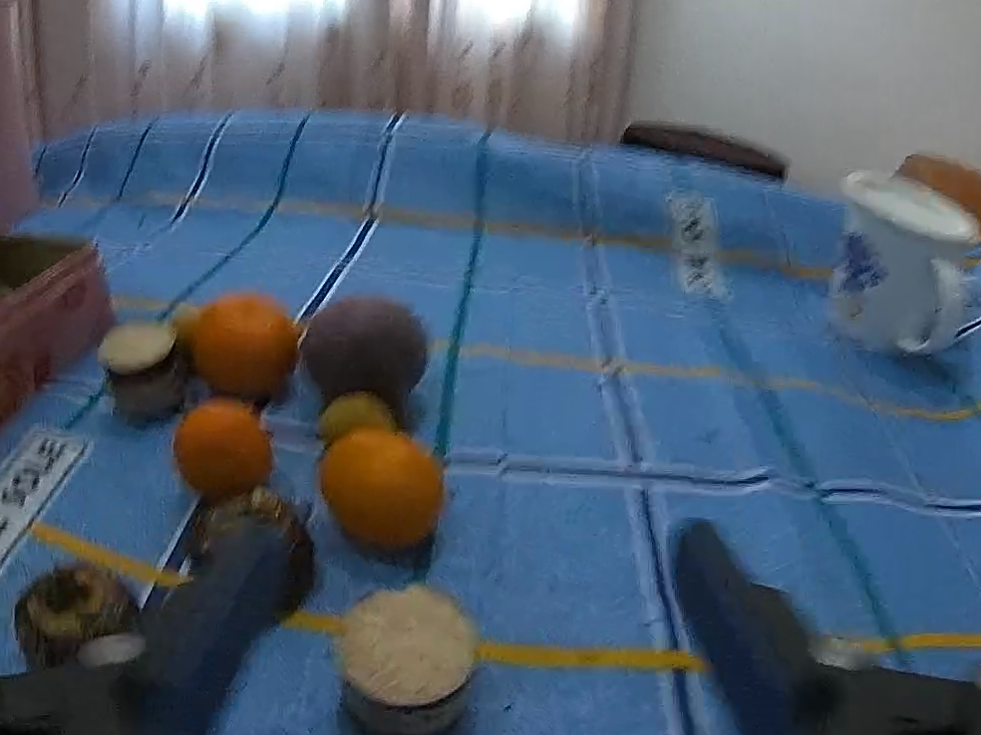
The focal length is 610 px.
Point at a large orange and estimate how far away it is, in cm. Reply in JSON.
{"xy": [378, 478], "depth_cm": 17.8}
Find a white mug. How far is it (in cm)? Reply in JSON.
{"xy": [899, 294], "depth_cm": 31.1}
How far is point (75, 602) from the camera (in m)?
0.13
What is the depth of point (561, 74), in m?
2.02
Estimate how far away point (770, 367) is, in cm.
30.1
